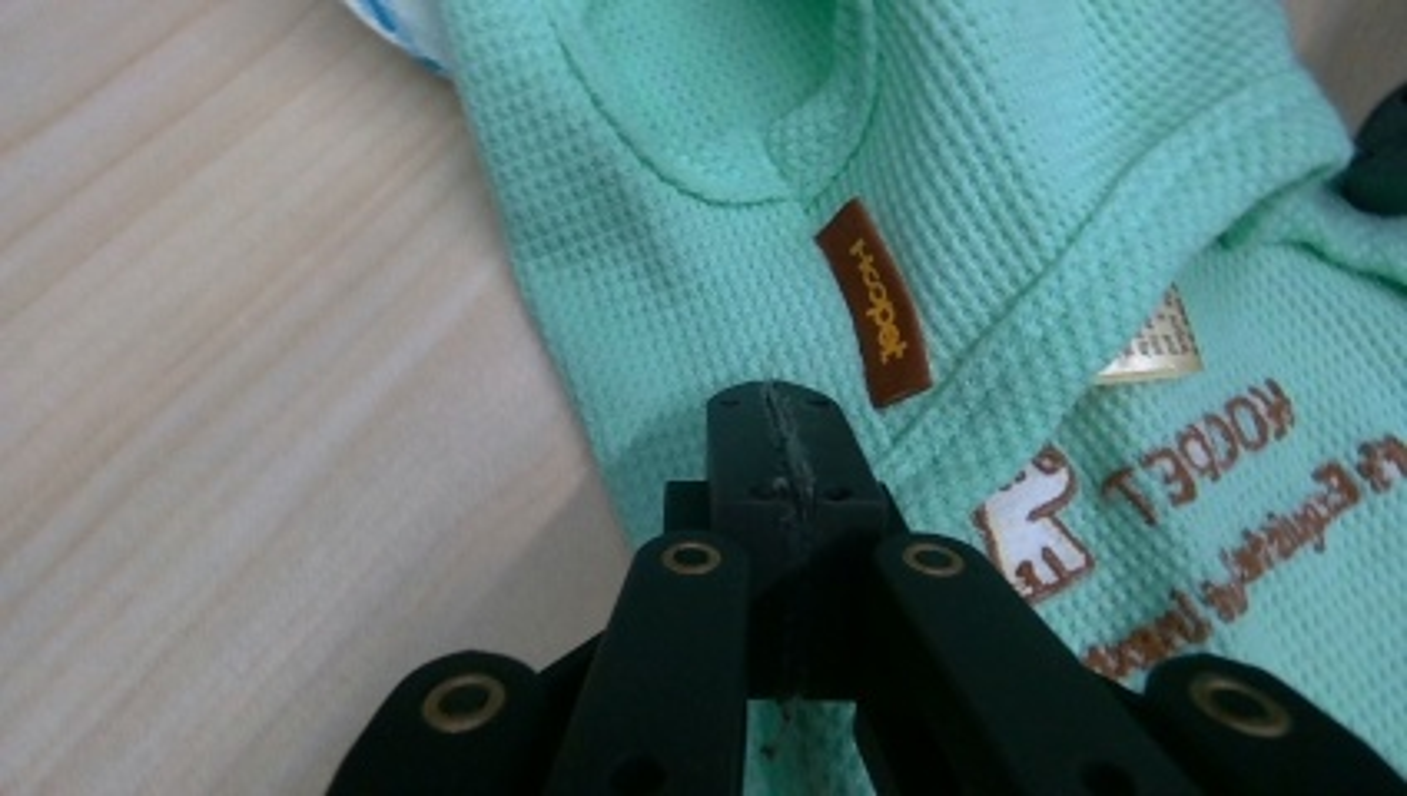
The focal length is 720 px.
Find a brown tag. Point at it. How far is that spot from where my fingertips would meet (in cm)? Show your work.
Where the fingertips would meet: pixel (765, 446), depth ≈ 11.4 cm
Brown tag: pixel (861, 263), depth ≈ 10.2 cm
Forward = object depth − fingertip depth = 10.2 − 11.4 = -1.2 cm
Right of the fingertips ≈ 1.3 cm
Down from the fingertips ≈ -2.6 cm
Straight-line distance = √(forward² + right² + down²) = √((-1.2)² + 1.3² + (-2.6)²) = 3.1 cm
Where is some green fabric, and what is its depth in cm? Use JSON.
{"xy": [1086, 150], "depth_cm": 11.3}
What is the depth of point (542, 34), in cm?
11.1
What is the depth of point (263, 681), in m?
0.102
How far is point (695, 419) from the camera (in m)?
0.097
